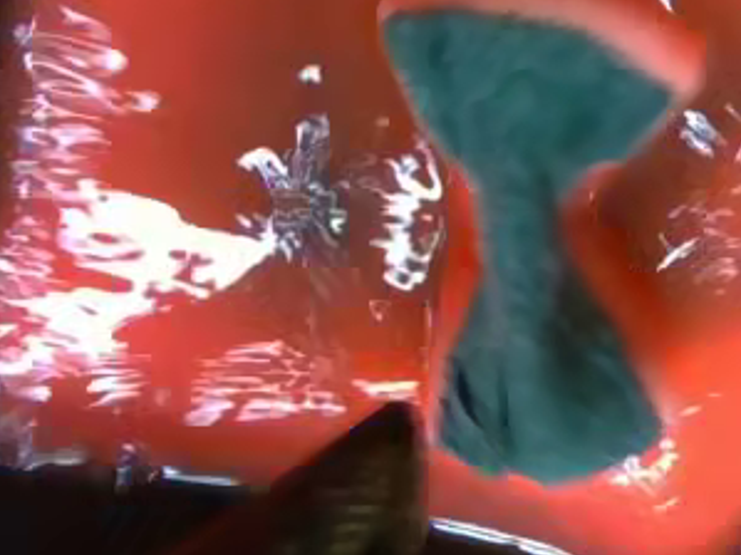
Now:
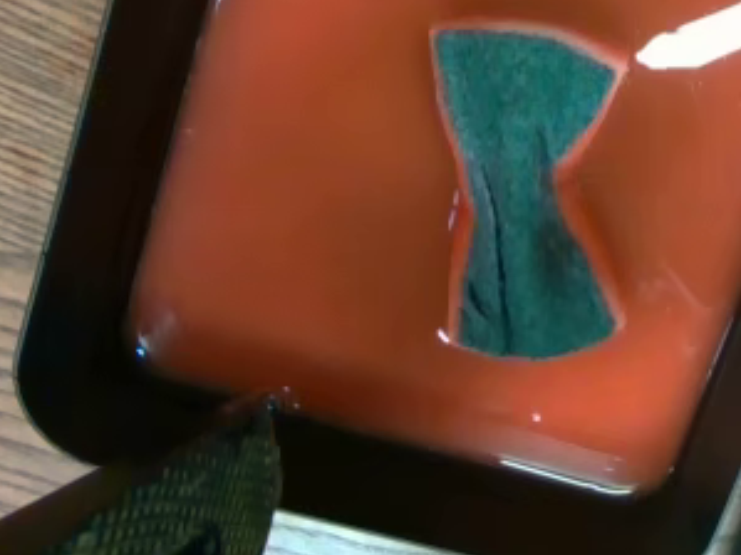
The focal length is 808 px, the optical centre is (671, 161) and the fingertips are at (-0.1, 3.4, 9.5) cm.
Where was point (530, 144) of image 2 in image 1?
[534, 197]
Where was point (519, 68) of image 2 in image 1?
[522, 80]
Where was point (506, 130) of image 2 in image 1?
[499, 180]
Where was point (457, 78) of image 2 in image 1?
[425, 89]
